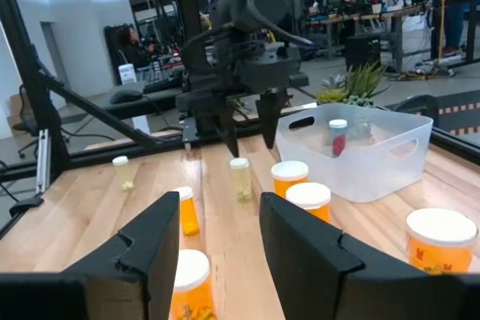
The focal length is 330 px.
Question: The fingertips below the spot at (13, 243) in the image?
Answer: no

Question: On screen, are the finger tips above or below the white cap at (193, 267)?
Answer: above

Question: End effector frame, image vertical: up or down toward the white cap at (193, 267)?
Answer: down

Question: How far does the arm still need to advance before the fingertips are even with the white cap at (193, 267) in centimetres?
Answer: 12

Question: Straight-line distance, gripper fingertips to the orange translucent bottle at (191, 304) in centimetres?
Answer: 19

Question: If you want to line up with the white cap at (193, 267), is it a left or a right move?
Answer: left

